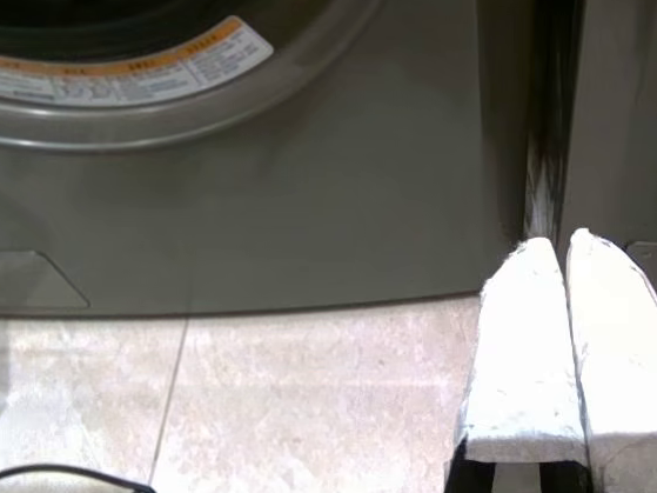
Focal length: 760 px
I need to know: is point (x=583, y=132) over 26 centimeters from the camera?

Yes.

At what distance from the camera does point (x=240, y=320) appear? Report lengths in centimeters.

About 87.9 centimeters.

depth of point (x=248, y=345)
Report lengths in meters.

Estimated at 0.860 meters.

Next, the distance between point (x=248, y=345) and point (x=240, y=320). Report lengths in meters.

Close to 0.034 meters.

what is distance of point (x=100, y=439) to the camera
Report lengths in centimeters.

83.0 centimeters, roughly.

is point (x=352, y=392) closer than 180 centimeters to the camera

Yes.

